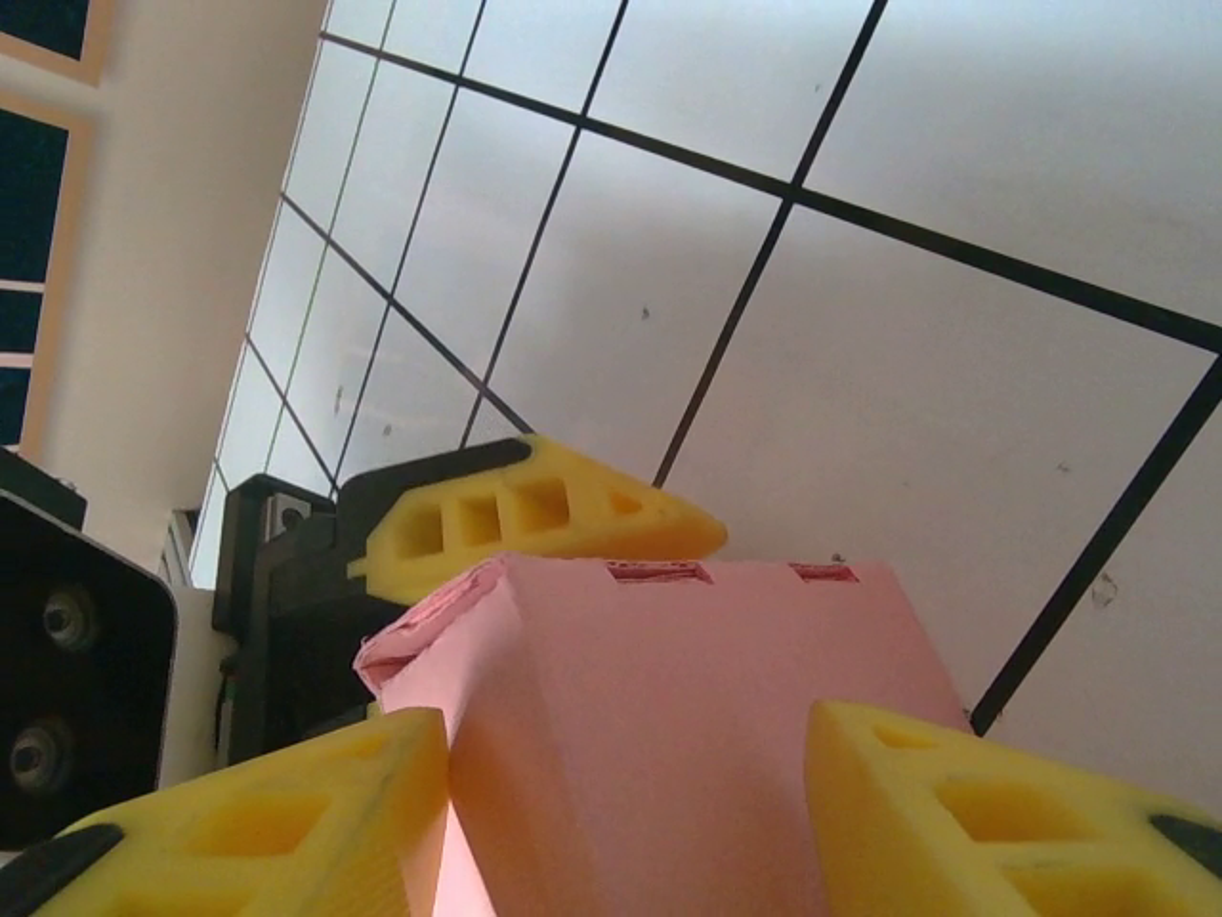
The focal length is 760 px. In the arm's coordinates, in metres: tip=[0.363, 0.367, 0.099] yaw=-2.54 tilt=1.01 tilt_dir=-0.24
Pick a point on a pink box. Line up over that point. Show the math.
Pink box: pixel (625, 702)
Spot straight below the gripper: (627, 745)
Offset right in the image: about 0.003 m
Offset up in the image: about 0.006 m
Image right, in the arm's axes = (cos(yaw), sin(yaw)) = (cos(-2.54), sin(-2.54)) = (-0.824, -0.566)
Image up, in the arm's axes = (-sin(yaw), cos(yaw)) = (0.566, -0.824)
Move = offset right * image right + offset up * image up = 0.003 * (-0.824, -0.566) + 0.006 * (0.566, -0.824) = (0.001, -0.007) m
New position = tip + move = (0.363, 0.367) + (0.001, -0.007) = (0.364, 0.360) m
Length of the move = sqrt(0.001^2 + (-0.007)^2) = 0.007 m
Lined up to begin with (within 0.02 m)? 0.007 < 0.02, so yes
